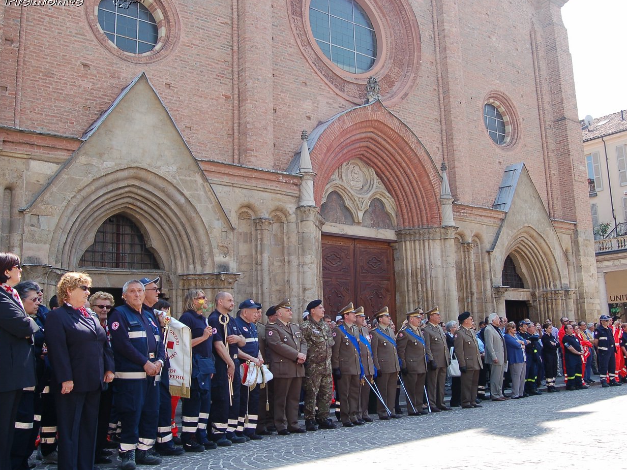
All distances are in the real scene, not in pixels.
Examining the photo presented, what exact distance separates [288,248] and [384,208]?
13.5ft

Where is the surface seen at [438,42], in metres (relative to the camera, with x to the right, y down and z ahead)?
(3.47, -5.35, 17.27)

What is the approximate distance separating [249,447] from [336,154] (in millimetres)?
8545

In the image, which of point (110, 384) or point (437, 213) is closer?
point (110, 384)

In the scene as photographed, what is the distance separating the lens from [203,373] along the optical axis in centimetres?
717

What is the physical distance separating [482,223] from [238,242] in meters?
7.49

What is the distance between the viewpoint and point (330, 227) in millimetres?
14534

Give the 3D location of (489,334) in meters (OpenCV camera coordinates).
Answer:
(3.42, 1.92, 12.04)

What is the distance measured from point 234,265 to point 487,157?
9.36 meters

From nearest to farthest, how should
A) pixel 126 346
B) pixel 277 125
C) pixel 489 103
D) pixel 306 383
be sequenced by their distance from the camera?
pixel 126 346
pixel 306 383
pixel 277 125
pixel 489 103

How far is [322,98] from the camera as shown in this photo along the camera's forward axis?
1455 centimetres

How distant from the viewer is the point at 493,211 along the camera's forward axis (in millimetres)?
16908

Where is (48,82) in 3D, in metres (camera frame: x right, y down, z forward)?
(-4.51, -2.60, 10.81)

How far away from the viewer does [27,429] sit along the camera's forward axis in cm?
561

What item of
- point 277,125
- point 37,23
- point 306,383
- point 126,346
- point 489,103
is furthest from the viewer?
point 489,103

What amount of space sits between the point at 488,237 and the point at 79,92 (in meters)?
10.8

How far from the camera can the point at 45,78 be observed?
35.4 feet

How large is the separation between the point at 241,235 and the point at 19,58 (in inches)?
191

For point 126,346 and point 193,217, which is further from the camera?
point 193,217

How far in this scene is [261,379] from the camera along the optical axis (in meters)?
8.09

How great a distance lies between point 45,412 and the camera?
254 inches

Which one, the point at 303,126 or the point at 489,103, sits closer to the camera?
the point at 303,126

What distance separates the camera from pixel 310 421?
897 centimetres
